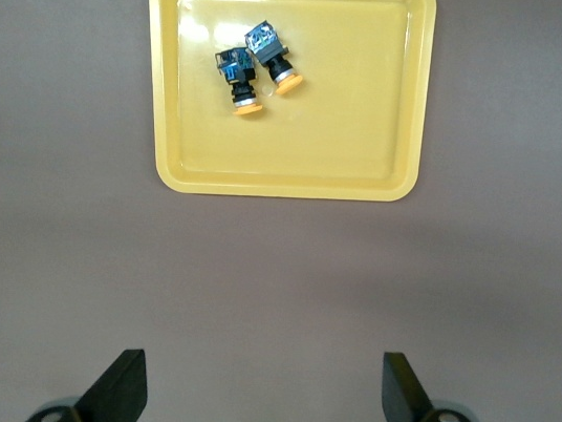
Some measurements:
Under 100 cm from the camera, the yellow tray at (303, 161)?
yes
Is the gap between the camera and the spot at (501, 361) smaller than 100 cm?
yes
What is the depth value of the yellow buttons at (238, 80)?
approximately 48.7 cm
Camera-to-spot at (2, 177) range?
approximately 56.6 cm
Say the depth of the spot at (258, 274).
approximately 57.6 cm
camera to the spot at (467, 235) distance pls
approximately 54.7 cm
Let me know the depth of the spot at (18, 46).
approximately 52.6 cm
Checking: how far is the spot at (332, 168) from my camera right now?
approximately 54.0 cm
